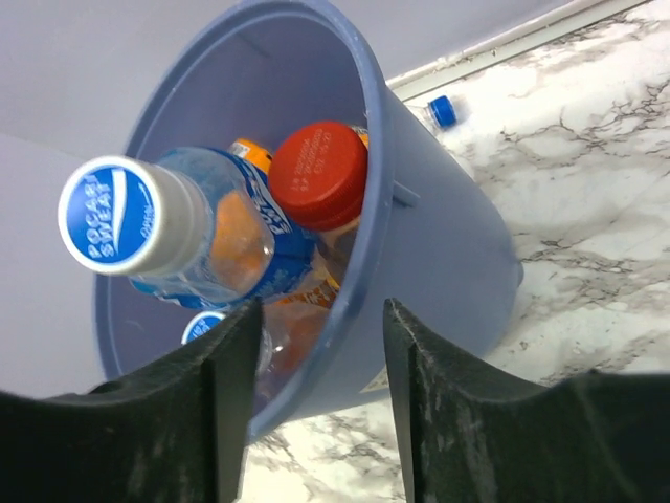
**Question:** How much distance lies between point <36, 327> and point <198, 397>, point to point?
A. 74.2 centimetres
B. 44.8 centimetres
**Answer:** A. 74.2 centimetres

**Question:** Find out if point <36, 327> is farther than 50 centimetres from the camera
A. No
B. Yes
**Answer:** B. Yes

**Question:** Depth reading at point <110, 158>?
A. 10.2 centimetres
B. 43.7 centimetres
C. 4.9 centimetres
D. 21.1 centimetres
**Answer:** A. 10.2 centimetres

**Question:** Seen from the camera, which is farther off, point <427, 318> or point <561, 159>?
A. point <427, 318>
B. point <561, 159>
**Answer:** B. point <561, 159>

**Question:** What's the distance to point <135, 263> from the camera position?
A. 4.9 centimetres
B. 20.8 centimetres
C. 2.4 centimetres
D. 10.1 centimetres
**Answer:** D. 10.1 centimetres

